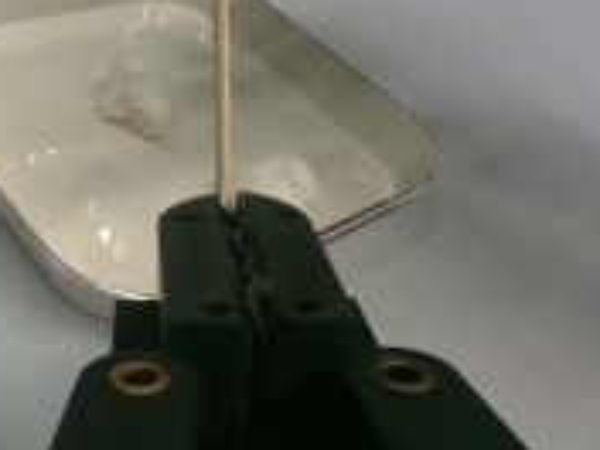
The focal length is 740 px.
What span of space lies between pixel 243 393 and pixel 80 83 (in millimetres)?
194

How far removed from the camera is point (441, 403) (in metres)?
0.07

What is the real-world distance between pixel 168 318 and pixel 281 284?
0.59 inches

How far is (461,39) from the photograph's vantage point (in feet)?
1.25

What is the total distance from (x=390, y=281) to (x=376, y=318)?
18mm

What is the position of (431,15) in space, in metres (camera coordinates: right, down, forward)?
(0.063, -0.105, 0.390)

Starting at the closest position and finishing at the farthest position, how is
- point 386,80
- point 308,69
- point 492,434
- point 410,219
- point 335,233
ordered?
point 492,434
point 335,233
point 410,219
point 308,69
point 386,80

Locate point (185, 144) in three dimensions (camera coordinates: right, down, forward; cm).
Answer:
(-3.9, -2.7, 24.5)

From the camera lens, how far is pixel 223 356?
80 millimetres

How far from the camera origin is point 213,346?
80 millimetres

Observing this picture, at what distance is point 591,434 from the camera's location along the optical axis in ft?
0.73

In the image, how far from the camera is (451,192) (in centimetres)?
28.2

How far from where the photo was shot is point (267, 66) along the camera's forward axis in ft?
0.97

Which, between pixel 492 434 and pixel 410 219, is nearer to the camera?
pixel 492 434

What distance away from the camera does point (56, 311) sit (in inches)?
7.14

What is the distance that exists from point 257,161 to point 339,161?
0.106ft

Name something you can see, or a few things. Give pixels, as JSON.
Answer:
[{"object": "thin skewer", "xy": [223, 83]}]

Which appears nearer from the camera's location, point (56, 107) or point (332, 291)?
point (332, 291)
